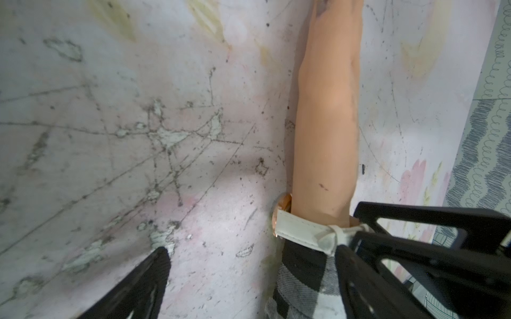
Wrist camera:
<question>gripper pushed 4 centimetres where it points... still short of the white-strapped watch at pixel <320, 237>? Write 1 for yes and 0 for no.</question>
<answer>0</answer>
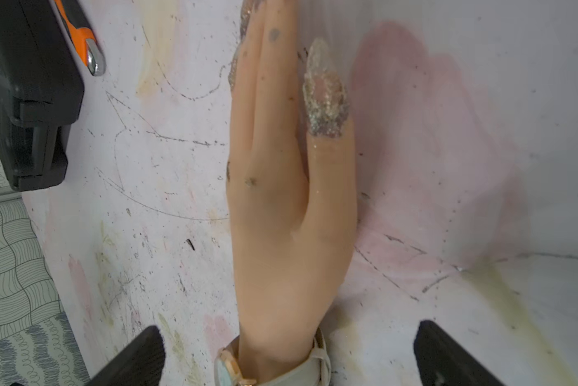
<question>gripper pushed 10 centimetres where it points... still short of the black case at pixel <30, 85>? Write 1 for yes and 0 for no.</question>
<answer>1</answer>
